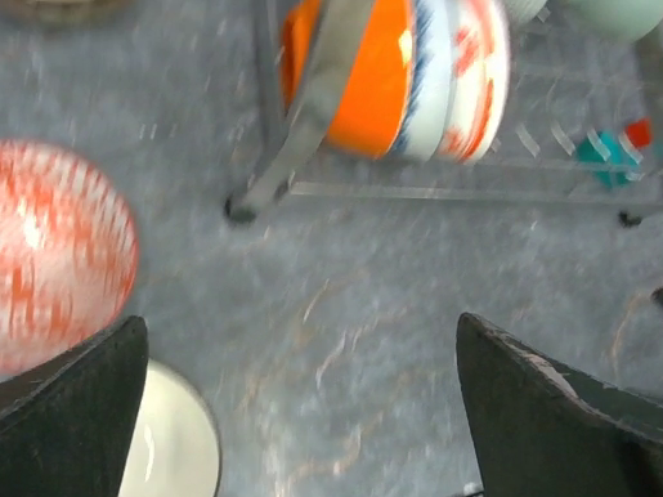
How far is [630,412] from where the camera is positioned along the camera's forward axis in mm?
83

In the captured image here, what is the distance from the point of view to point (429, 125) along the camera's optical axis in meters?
0.323

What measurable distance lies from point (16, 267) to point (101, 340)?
0.779 ft

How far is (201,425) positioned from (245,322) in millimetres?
94

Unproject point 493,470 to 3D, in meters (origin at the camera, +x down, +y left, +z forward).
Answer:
(0.048, -0.035, 0.120)

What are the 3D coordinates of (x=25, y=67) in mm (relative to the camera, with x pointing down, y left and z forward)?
(-116, 197, 349)

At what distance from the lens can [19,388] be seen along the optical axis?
9.3 cm

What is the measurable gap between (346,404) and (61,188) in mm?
232

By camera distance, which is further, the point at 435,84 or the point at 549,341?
the point at 549,341

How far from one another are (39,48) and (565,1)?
1.358 feet

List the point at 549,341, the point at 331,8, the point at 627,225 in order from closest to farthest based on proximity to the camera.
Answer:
the point at 331,8
the point at 549,341
the point at 627,225

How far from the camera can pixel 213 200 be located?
38.0 cm

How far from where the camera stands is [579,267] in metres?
0.499

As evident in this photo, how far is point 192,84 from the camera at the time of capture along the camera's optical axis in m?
0.392

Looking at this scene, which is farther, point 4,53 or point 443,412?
point 443,412

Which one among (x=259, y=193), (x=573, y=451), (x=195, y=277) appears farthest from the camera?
(x=195, y=277)

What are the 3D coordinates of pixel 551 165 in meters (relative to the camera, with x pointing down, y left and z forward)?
(-0.074, -0.197, 0.510)

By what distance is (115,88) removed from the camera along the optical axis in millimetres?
370

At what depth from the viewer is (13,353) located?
0.286 m

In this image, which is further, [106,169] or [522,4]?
[522,4]

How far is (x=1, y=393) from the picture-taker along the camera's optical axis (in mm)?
91

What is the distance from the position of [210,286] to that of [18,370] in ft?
0.419

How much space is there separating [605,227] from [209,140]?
1.207 feet
